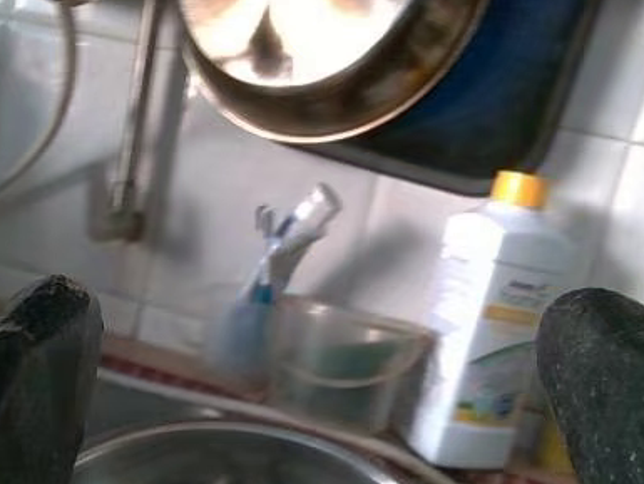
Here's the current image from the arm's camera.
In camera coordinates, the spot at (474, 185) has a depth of 57.8 centimetres.
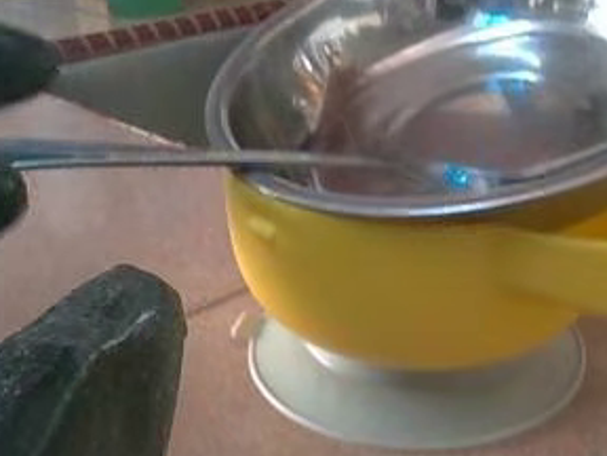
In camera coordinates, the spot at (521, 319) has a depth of 19.3 centimetres.
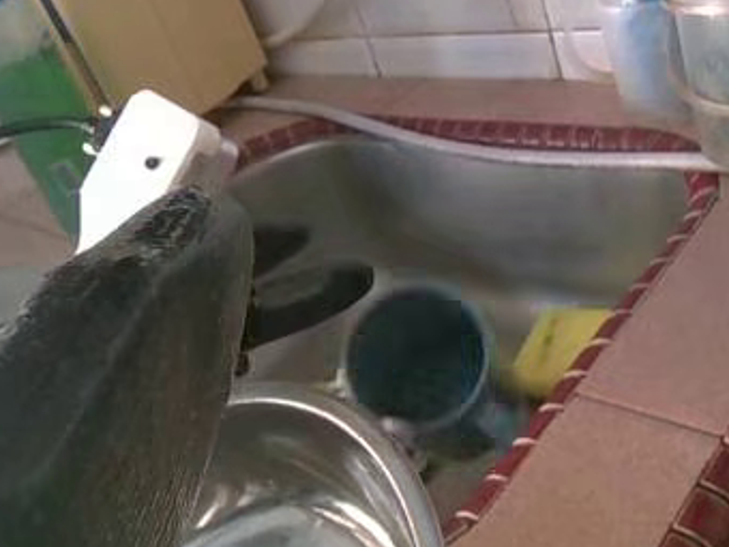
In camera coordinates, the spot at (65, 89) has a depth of 63.6 centimetres.
